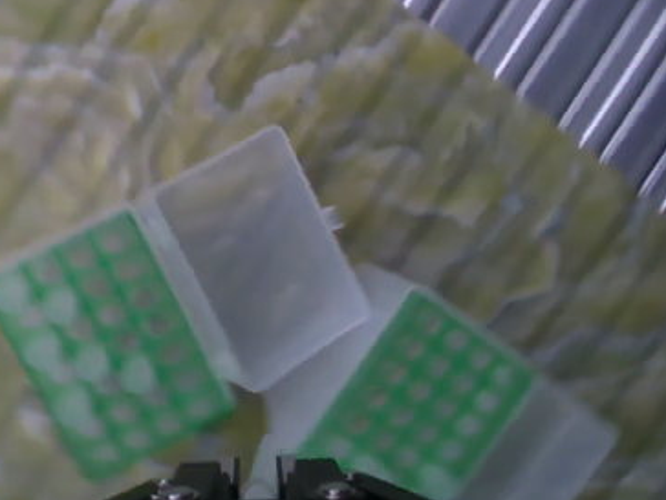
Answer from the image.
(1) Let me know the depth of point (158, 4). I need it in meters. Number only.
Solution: 0.526
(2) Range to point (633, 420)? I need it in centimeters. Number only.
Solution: 64.2
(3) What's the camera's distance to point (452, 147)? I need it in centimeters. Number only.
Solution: 58.1
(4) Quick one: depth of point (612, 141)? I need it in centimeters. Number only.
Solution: 60.9
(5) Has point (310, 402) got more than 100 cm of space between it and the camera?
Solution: No.
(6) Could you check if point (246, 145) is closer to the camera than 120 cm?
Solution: Yes.
